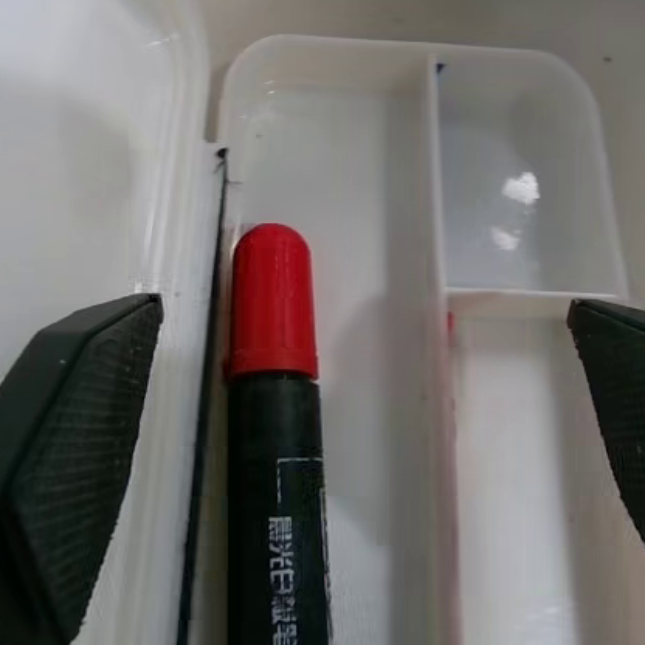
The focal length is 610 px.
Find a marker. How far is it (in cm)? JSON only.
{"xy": [275, 430], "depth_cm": 11.6}
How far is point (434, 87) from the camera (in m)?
0.151
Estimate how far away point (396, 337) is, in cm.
13.4
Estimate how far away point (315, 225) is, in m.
0.143
